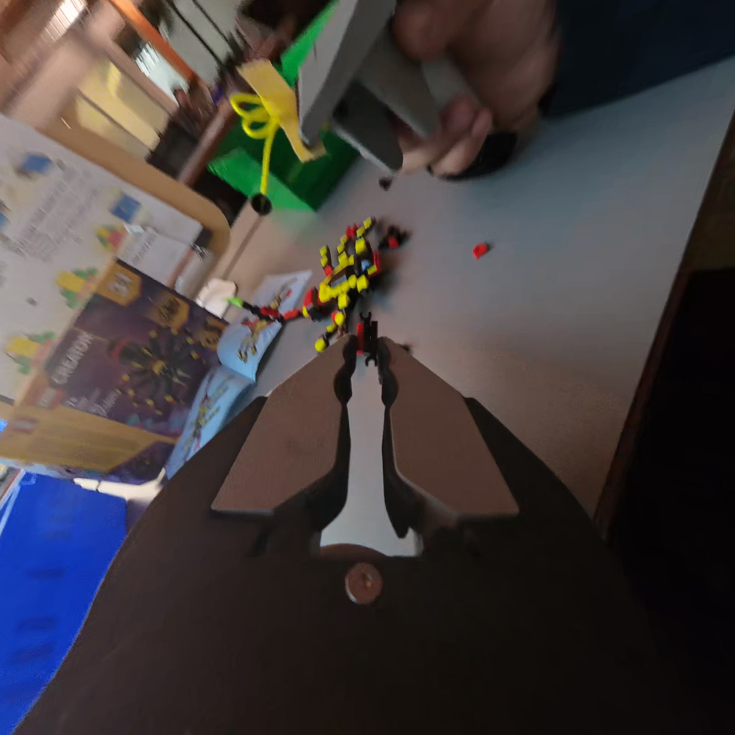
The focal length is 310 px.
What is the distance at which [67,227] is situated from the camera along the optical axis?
36.5 cm

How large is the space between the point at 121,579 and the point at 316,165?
41.9cm

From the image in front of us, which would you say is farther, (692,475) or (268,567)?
(692,475)

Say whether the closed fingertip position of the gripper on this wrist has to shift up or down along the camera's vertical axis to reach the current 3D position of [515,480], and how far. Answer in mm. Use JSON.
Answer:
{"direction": "down", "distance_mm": 41}

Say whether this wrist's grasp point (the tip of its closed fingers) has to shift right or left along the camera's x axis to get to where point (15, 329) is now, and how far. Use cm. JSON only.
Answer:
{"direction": "left", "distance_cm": 39.2}

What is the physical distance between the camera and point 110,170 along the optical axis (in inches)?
15.08

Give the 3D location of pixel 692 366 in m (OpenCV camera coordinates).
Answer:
(0.116, 0.000, 0.110)

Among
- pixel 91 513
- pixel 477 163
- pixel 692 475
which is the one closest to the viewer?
pixel 692 475

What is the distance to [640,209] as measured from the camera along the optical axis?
143 millimetres

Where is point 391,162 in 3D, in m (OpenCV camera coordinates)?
(0.013, -0.108, 0.162)

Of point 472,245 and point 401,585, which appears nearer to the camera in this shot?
point 401,585

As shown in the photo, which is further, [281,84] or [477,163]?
[477,163]

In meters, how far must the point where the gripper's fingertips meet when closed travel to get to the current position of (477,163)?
0.146

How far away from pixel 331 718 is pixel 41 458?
387 mm

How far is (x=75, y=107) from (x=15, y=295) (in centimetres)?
723.4

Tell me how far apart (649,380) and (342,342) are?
0.118 meters

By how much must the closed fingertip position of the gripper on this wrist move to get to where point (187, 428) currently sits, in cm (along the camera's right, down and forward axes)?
(-20.7, 8.5, 20.1)

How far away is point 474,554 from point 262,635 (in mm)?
38

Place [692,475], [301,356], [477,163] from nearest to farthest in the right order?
[692,475], [477,163], [301,356]

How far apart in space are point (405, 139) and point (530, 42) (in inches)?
3.00

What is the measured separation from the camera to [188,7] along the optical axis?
15.378 feet

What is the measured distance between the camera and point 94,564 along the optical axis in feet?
0.944

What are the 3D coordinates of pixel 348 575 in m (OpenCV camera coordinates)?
(-0.003, 0.034, 0.051)

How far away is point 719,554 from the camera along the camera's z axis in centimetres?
8.9

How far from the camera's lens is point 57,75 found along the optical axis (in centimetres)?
457.1

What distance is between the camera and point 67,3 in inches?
172.20

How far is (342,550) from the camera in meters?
0.157
